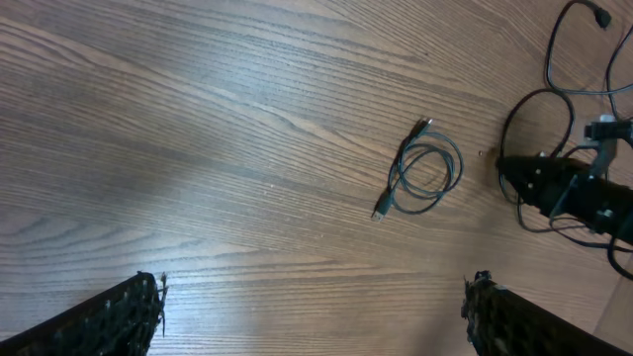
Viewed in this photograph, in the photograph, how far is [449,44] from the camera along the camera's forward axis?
1.369 feet

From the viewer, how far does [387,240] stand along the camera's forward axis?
45.9 cm

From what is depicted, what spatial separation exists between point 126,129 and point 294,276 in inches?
10.09

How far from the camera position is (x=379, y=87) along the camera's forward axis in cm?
39.4

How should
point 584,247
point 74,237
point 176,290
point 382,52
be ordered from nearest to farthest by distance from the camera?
point 74,237
point 176,290
point 382,52
point 584,247

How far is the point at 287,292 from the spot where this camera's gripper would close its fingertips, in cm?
34.4

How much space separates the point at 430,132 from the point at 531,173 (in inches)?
5.77

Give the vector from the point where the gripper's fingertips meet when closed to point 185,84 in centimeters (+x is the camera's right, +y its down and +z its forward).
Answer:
(-12.8, -12.6, 21.7)

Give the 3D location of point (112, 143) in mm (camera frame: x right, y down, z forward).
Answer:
(-194, -33, 301)

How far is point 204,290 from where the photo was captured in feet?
1.224

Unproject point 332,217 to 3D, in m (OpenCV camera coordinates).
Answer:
(0.020, 0.049, 0.415)

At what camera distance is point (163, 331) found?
1.205 ft

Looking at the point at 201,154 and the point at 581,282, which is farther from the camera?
the point at 581,282

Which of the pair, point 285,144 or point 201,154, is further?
point 285,144

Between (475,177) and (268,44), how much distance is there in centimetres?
36.4

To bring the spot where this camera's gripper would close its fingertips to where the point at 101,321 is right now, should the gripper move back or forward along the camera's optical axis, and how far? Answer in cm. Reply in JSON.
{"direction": "back", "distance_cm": 2.4}

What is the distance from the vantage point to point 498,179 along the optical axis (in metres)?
0.516

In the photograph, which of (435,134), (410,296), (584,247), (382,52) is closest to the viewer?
(382,52)

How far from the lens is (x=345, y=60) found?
14.53 inches

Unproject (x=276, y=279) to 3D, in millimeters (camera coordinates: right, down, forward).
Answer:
(-52, 127, 406)

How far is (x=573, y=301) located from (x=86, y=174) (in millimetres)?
928

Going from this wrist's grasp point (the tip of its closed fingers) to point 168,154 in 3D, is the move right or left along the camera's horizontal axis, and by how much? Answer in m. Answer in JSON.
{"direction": "left", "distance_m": 0.149}

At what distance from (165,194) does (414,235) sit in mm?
342

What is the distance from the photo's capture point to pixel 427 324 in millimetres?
539

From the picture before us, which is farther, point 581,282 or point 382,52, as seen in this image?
point 581,282

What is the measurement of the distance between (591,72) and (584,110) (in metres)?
0.062

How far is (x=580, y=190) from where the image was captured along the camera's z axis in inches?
15.24
